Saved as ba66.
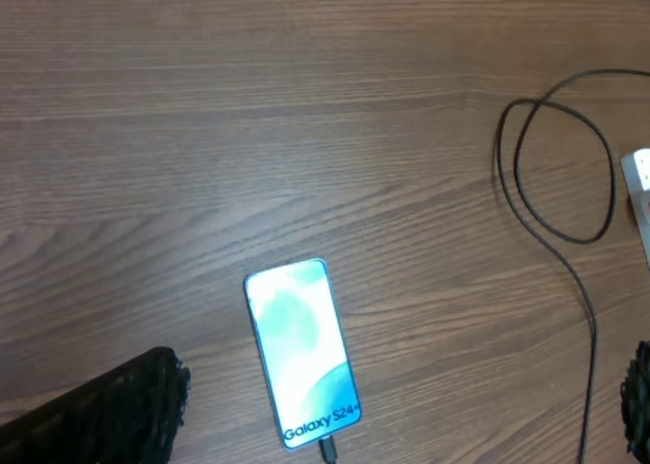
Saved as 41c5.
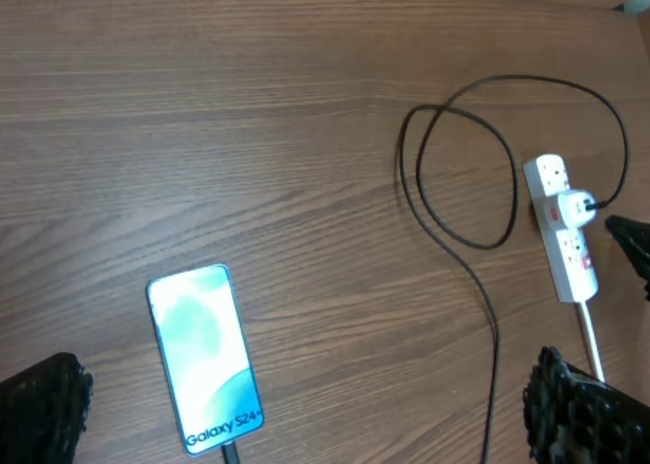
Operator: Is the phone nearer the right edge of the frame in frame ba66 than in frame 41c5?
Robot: yes
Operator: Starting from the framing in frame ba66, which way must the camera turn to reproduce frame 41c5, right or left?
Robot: right
